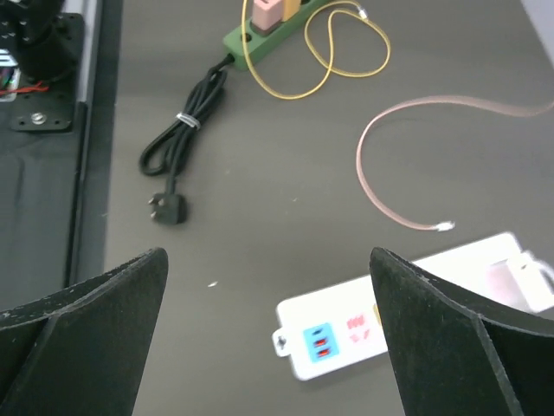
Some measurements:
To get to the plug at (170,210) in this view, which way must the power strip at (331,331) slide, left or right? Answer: left
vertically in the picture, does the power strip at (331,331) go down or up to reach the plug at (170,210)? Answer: up
